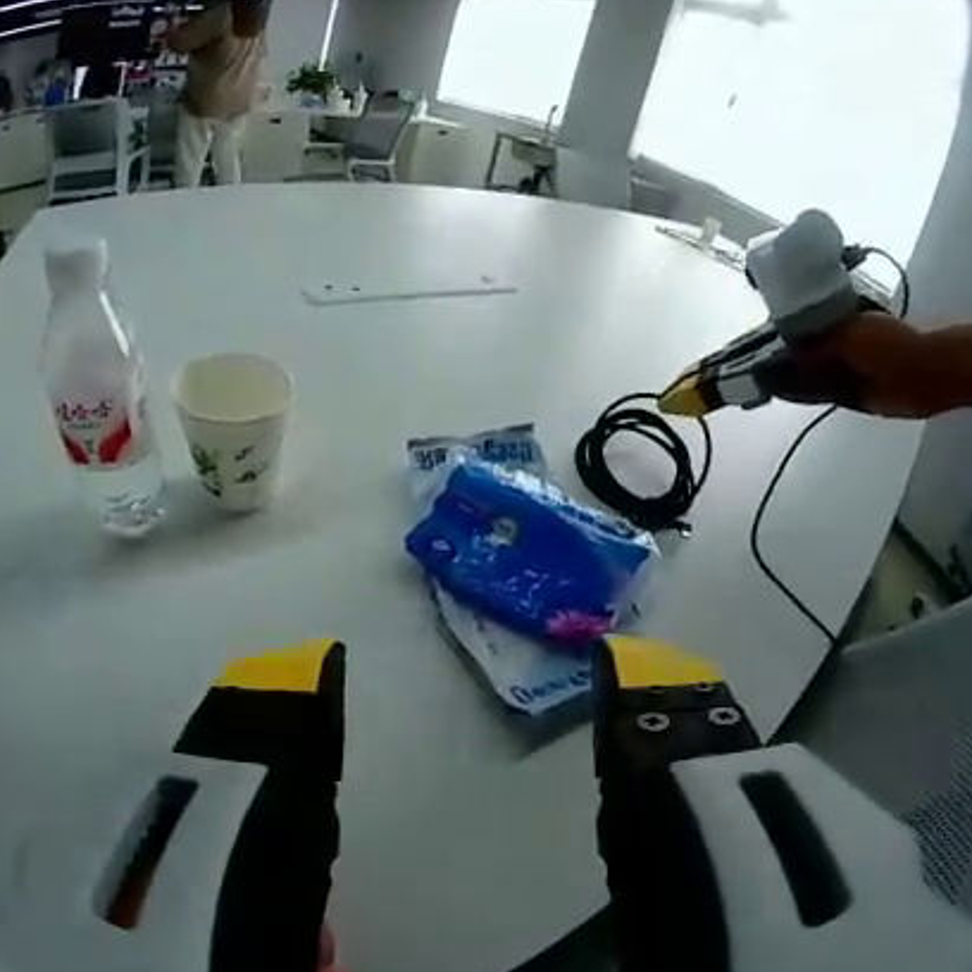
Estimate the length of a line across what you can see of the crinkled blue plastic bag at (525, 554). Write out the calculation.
Physical size ≈ 13.0 cm
Edges: (431, 507), (627, 605)
Apparent size = √((627 − 431)² + (605 − 507)²) = 219 px
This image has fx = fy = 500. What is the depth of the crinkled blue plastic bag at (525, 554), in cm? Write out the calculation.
Depth = focal length × physical size / apparent size = 500 × 13.0 / 219 = 29.7 cm
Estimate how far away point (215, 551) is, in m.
0.26
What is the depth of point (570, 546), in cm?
28.8
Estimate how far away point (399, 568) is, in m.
0.29
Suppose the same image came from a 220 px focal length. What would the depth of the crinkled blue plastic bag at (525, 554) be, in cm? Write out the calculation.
Depth = focal length × physical size / apparent size = 220 × 13.0 / 219 = 13.1 cm
